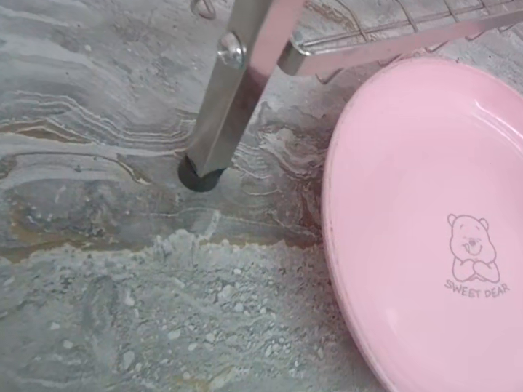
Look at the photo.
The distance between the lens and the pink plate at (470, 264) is 25.2 cm.
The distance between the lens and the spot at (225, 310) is 20.5 cm.
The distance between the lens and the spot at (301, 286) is 21.8 cm.
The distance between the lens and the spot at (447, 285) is 24.2 cm.
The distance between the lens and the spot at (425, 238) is 24.7 cm.
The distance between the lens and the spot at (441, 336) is 22.9 cm.
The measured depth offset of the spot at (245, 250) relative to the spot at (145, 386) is 2.8 cm.
